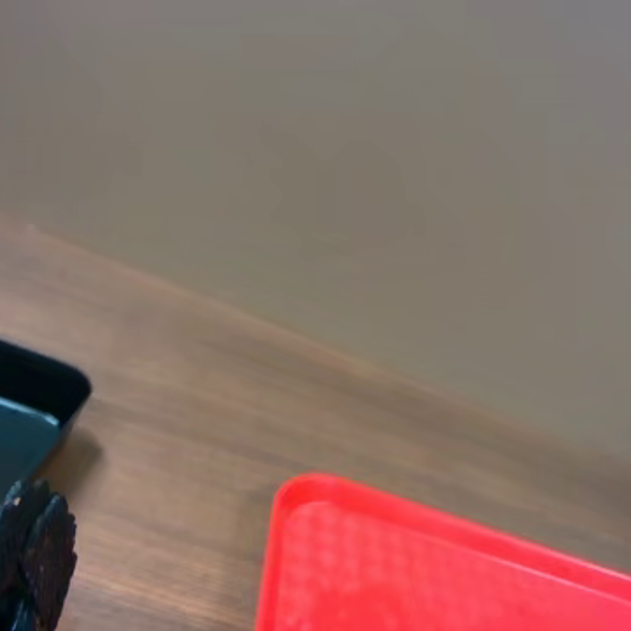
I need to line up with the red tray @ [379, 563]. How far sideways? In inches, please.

0.6in right.

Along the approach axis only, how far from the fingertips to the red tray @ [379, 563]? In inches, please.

7.7in.

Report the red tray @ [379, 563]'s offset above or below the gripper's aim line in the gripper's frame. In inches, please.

9.5in down.

